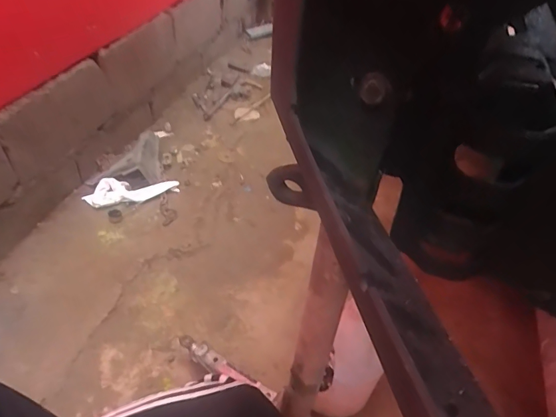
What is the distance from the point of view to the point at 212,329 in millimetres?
950

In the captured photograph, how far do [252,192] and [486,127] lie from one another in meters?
0.968

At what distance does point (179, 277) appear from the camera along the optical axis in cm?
104.1

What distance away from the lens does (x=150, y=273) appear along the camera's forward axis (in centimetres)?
105.0

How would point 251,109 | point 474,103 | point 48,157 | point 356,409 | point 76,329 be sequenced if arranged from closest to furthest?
point 474,103, point 356,409, point 76,329, point 48,157, point 251,109

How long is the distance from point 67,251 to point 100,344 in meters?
0.302

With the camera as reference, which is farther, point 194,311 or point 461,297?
point 461,297

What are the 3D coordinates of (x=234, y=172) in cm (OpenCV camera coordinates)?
(-13.7, -11.1, 129.6)

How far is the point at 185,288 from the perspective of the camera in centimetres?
101.7

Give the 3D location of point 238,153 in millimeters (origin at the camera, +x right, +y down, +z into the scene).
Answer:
(-137, -188, 1410)

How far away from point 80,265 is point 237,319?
0.436m

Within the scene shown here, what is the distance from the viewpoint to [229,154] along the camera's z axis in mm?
1396

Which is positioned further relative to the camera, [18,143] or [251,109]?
[251,109]

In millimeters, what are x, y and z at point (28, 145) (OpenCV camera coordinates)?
(-627, -158, 1006)

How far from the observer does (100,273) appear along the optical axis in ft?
3.370

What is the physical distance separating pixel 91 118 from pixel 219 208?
0.453 meters

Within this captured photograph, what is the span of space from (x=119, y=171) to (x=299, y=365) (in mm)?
858

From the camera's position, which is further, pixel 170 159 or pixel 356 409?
pixel 170 159

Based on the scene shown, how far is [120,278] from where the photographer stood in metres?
1.014

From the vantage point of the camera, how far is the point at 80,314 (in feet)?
3.069

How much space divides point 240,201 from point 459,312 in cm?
64.6

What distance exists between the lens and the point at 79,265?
1.040 meters

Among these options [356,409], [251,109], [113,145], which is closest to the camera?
[356,409]
